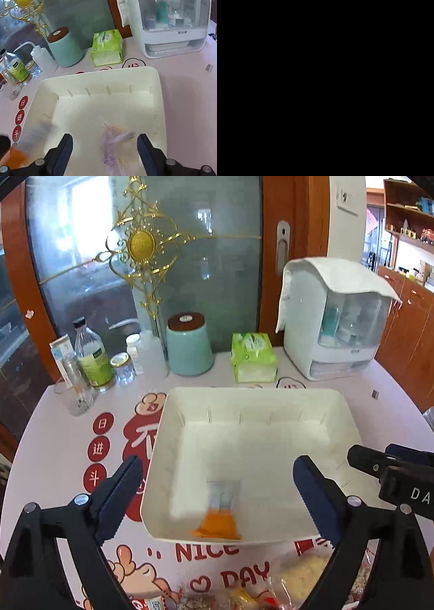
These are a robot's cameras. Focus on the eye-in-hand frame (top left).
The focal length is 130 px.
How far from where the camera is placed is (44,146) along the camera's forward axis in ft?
1.01

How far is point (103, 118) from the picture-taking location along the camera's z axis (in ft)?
1.05

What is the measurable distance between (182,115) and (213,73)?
0.643ft

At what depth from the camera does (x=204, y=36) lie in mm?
316

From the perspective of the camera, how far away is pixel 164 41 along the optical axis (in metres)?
0.33

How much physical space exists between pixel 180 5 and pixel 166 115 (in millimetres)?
300

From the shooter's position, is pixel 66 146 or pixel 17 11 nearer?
pixel 66 146

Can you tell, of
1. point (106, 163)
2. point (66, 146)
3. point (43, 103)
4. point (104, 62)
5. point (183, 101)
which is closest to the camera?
point (66, 146)

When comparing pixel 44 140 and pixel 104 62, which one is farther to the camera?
pixel 104 62

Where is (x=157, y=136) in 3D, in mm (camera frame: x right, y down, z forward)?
(106, 104, 258)

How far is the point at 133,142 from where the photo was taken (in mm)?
267

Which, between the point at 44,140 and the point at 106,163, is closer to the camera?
the point at 106,163

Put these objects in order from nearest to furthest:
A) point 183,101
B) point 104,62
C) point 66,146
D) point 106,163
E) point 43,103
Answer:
1. point 66,146
2. point 106,163
3. point 183,101
4. point 43,103
5. point 104,62

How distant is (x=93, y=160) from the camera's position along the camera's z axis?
26.0cm

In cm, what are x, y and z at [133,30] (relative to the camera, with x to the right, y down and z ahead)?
(8.2, -19.0, 39.6)

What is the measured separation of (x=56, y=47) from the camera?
0.42 metres

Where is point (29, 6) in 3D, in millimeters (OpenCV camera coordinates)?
(-296, -323, 369)

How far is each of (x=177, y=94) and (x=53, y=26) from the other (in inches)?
20.15

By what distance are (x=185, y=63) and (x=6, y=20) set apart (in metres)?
0.70

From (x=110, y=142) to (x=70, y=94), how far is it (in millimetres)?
187

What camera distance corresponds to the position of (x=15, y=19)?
387 mm

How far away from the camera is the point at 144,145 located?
0.301 ft

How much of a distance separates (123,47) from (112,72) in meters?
0.22
